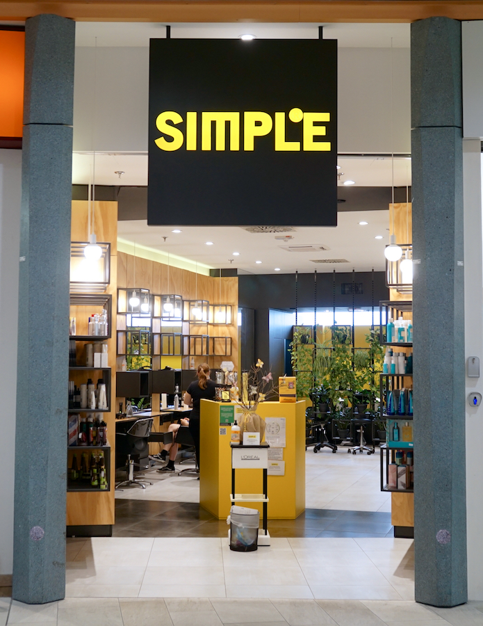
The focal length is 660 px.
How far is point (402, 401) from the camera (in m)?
5.781
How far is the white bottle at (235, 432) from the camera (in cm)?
623.4
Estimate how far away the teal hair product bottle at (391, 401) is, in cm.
583.2
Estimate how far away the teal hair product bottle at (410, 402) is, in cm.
577.7
